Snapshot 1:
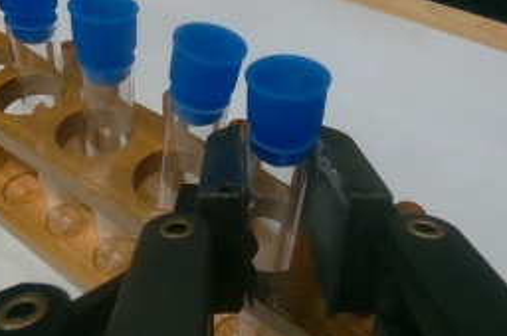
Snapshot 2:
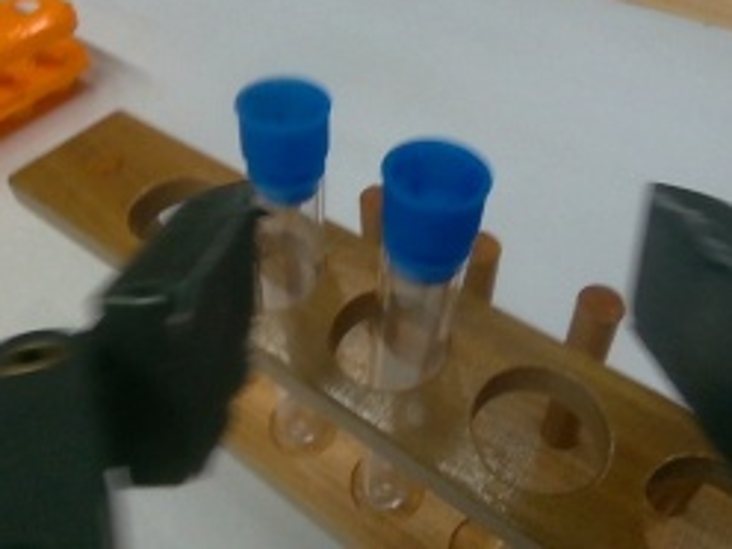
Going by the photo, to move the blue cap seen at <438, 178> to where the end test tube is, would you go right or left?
left
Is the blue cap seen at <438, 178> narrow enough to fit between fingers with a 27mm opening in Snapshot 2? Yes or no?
Yes.
